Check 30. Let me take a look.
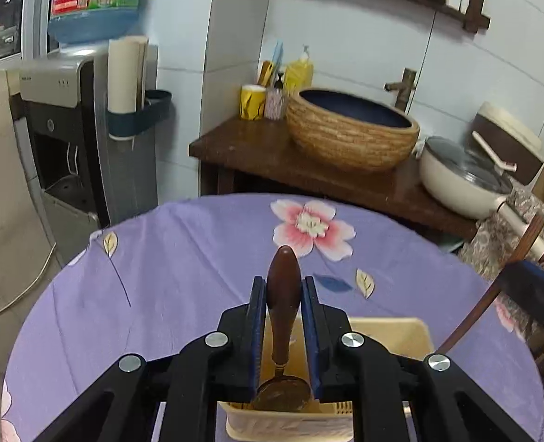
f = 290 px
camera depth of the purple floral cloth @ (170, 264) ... 0.384 m
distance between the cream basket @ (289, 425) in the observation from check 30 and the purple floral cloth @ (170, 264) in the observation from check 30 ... 0.288 m
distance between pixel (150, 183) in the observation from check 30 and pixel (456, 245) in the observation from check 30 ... 0.952 m
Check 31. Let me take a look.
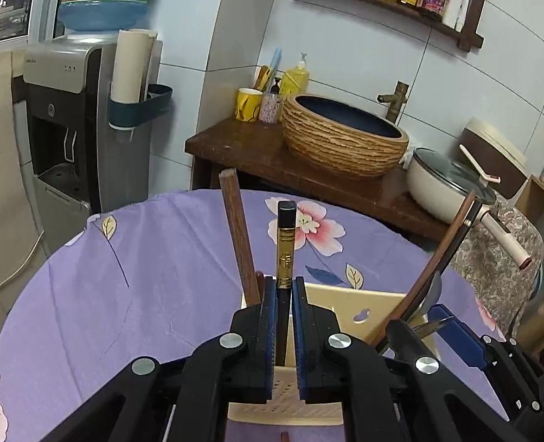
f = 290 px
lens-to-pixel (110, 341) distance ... 0.261 m
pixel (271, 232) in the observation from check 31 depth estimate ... 0.481 m
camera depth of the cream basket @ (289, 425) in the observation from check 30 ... 0.151 m
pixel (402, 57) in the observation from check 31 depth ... 0.835 m
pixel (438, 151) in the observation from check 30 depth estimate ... 0.615 m
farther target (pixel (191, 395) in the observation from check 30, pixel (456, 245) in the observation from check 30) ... Pixel (456, 245) in the observation from check 30
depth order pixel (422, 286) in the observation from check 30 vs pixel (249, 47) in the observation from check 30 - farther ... Pixel (249, 47) in the observation from check 30
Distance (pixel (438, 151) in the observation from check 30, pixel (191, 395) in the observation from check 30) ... 0.739 m
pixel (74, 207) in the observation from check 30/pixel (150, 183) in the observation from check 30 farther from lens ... Pixel (150, 183) in the observation from check 30
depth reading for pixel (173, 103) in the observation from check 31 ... 0.749 m
